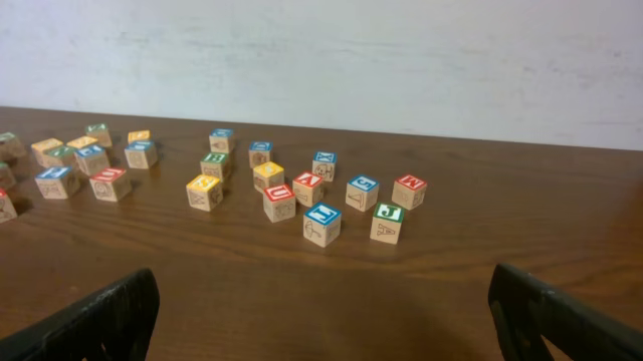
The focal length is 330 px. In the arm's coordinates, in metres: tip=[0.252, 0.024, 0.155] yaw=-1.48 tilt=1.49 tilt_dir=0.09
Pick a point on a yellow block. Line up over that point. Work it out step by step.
Yellow block: at (204, 182)
Where the gripper would land: below the image
Offset right in the image ≈ -0.136 m
Offset up in the image ≈ 0.273 m
Image right, in the arm's axes = (cos(yaw), sin(yaw)) = (cos(-1.48), sin(-1.48)) = (0.091, -0.996)
Image up, in the arm's axes = (-sin(yaw), cos(yaw)) = (0.996, 0.091)
Move = offset right × image right + offset up × image up = -0.136 × (0.091, -0.996) + 0.273 × (0.996, 0.091) = (0.260, 0.160) m
New position = tip + move = (0.252, 0.024) + (0.260, 0.160) = (0.512, 0.184) m
Length of the move = √(0.260² + 0.160²) = 0.305 m
Lined up to begin with (within 0.02 m)? 0.305 ≥ 0.02, so no
